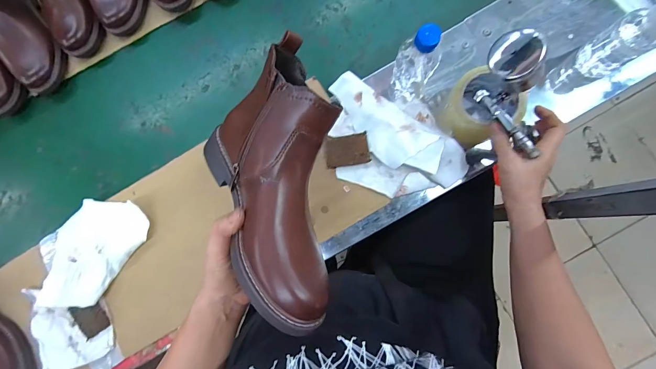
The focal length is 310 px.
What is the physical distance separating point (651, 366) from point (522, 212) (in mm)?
1361

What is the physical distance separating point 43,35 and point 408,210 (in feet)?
2.417

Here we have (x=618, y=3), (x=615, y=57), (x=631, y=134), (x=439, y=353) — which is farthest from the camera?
(x=631, y=134)

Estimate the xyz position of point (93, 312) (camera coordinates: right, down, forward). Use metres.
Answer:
(-0.377, 0.206, 0.505)

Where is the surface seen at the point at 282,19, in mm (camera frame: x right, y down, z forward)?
(-85, -309, 588)

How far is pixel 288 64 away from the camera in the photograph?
0.337 m

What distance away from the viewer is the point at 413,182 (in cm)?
49.0

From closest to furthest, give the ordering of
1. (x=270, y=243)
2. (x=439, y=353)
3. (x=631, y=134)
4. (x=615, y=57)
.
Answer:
1. (x=270, y=243)
2. (x=439, y=353)
3. (x=615, y=57)
4. (x=631, y=134)

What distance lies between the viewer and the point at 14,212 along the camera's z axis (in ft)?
1.921

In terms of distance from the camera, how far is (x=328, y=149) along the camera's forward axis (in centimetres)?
51.1

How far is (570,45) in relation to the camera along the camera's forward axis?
1.695 feet

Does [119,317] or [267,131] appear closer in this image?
[267,131]

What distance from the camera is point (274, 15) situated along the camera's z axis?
1.934ft

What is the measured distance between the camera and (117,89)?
591mm

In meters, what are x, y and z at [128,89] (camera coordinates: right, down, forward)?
(-0.375, -0.178, 0.591)

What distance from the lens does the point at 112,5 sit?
573 millimetres

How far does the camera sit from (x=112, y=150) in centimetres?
58.5

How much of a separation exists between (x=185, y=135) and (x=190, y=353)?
1.312 feet

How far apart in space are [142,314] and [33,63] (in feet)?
1.608

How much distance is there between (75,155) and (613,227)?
1608mm

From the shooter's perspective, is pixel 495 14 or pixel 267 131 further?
pixel 495 14

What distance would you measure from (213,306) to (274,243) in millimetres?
116

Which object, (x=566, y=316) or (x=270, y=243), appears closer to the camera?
(x=270, y=243)
